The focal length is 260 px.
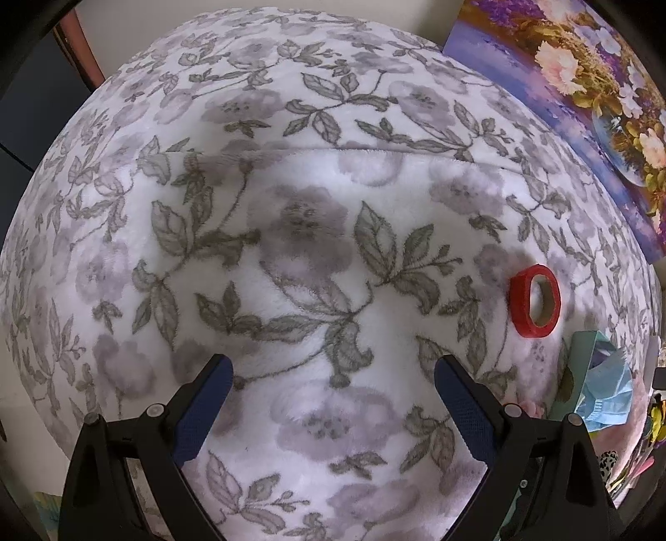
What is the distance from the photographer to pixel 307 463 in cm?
13.5

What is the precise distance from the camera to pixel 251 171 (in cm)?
15.8

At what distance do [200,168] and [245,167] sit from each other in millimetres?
37

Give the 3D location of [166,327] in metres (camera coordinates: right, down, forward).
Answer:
(-0.110, 0.028, 0.143)

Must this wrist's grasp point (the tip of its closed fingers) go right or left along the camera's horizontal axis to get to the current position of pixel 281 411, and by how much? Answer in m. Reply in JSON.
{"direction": "left", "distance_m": 0.031}

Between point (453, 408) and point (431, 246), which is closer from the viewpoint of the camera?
point (453, 408)

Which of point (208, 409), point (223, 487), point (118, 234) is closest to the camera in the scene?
point (208, 409)

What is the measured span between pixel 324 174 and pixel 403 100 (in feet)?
0.42

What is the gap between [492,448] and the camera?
0.185 ft

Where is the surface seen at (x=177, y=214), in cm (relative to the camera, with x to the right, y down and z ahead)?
(-11.2, -5.2, 15.6)

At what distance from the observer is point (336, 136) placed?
0.18 metres

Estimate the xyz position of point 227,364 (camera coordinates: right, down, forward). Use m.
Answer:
(-0.050, 0.037, 0.111)

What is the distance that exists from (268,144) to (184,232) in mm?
91

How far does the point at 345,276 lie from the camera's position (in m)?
0.16

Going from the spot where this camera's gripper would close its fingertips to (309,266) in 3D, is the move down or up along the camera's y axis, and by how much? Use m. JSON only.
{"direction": "up", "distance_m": 0.047}

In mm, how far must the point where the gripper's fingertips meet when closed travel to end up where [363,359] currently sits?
29

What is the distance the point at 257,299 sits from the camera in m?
0.15

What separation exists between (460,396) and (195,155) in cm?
21.8

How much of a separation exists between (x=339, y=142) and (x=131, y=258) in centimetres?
18.3

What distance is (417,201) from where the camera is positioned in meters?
0.17

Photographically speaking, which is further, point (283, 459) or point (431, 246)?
point (431, 246)

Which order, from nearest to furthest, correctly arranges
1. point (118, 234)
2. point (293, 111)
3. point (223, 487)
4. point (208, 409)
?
point (208, 409) → point (223, 487) → point (118, 234) → point (293, 111)

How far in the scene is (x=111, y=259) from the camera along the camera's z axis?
147mm

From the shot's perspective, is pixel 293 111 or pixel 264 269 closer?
pixel 264 269

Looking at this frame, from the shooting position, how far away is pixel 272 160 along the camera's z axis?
0.16 metres

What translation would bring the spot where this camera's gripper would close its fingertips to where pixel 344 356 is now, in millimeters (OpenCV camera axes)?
(8, 7, 19)

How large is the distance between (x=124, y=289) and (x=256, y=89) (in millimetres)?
212
